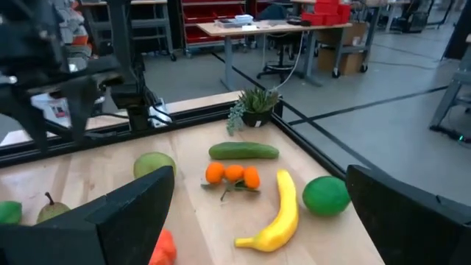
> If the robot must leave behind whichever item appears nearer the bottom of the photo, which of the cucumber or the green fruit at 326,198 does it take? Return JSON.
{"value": "the cucumber"}
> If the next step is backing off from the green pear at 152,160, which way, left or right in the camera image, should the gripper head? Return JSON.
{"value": "right"}
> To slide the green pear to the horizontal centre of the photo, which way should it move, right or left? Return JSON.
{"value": "right"}
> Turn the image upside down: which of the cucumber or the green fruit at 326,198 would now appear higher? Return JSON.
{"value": "the green fruit"}
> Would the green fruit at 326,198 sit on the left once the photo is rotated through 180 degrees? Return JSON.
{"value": "yes"}
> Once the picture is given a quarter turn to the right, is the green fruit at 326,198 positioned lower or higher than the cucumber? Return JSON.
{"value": "lower"}
